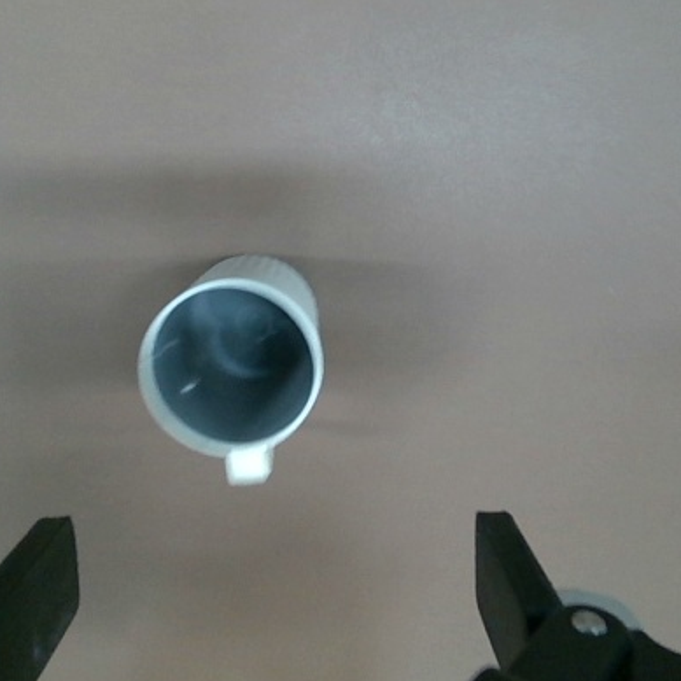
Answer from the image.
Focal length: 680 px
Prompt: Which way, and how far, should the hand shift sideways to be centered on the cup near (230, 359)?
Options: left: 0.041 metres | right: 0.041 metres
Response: left: 0.041 metres

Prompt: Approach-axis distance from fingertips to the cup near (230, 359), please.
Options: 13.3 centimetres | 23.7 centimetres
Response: 23.7 centimetres

